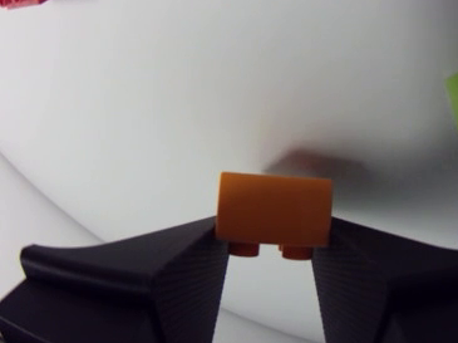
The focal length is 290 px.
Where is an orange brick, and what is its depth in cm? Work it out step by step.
Position in the image: (274, 207)
Edge pixels: (217, 206), (331, 214)
Apparent size = sqrt((331 - 217)^2 + (214 - 206)^2) = 114 px
Actual size ≈ 3.2 cm
Distance = focal length * actual size / apparent size = 290 * 3.2 / 114 = 8.1 cm
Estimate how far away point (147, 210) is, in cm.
20.1
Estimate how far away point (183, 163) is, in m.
0.132
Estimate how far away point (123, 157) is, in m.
0.152
